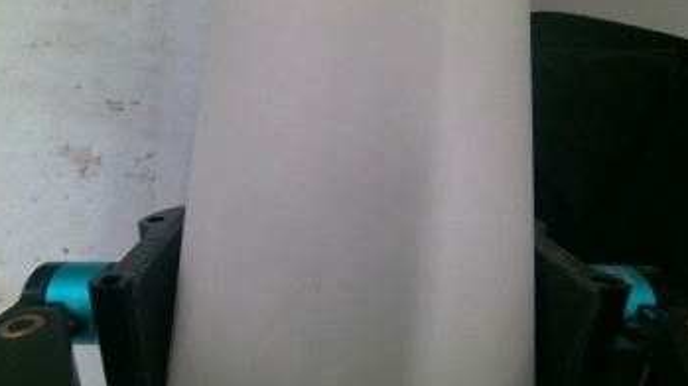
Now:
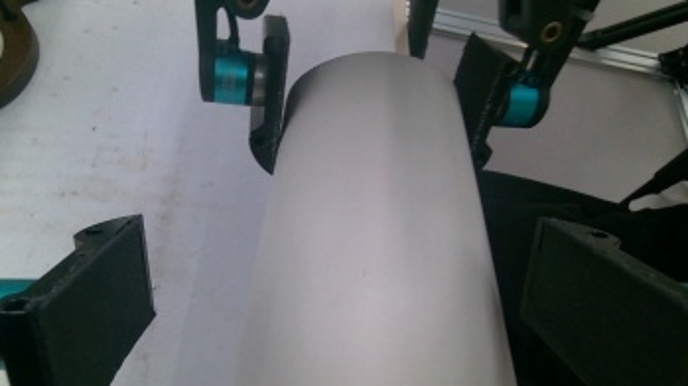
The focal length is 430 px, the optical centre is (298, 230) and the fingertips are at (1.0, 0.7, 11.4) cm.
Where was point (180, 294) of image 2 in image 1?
[180, 160]
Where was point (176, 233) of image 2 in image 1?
[171, 89]
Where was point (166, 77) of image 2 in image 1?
out of view
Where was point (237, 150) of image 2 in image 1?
out of view
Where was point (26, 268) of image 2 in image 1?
[8, 135]
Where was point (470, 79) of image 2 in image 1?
out of view
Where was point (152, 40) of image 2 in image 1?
out of view
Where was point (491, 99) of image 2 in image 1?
out of view
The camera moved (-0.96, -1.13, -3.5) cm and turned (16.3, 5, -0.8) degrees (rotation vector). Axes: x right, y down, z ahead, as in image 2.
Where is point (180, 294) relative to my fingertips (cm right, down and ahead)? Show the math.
Match in image 1: (180, 160)
Lens distortion: small
With the camera's turn undone = (180, 160) rotated by (-16.3, -5, 0.8) degrees = (139, 281)
Shift in x = 139 − 180 = -41 px
Pixels from centre = 139 − 298 = -159 px
Depth = (focal length × move right − pixels from centre × move ahead) ÷ shift = (430 × (-0.96) − (-159) × (-3.5)) ÷ (-41) = (-412.8 − 556.5) ÷ (-41) = -969.3 ÷ (-41) = 23.6 cm
Right of the camera = (x − centre x) × depth ÷ focal length = (180 − 298) × 23.6 ÷ 430 = -6.5 cm
Down from the camera = (y − centre y) × depth ÷ focal length = (294 − 230) × 23.6 ÷ 430 = 3.5 cm
From the fingertips = (right, down, depth) − fingertips = (-6.5, 3.5, 23.6) − (1.0, 0.7, 11.4) = (-7.5, 2.8, 12.2) cm
Between the fingers? no
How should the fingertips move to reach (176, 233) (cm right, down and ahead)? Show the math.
Match in image 1: (171, 89)
Lens distortion: small
With the camera's turn undone = (171, 89) rotated by (-16.3, -5, 0.8) degrees = (138, 212)
Shift in x = 138 − 176 = -38 px
Pixels from centre = 138 − 298 = -160 px
Depth = (focal length × move right − pixels from centre × move ahead) ÷ shift = (430 × (-0.96) − (-160) × (-3.5)) ÷ (-38) = (-412.8 − 560) ÷ (-38) = -972.8 ÷ (-38) = 25.6 cm
Right of the camera = (x − centre x) × depth ÷ focal length = (176 − 298) × 25.6 ÷ 430 = -7.3 cm
Down from the camera = (y − centre y) × depth ÷ focal length = (233 − 230) × 25.6 ÷ 430 = 0.2 cm
From the fingertips = (right, down, depth) − fingertips = (-7.3, 0.2, 25.6) − (1.0, 0.7, 11.4) = (-8.3, -0.5, 14.2) cm
Between the fingers? no
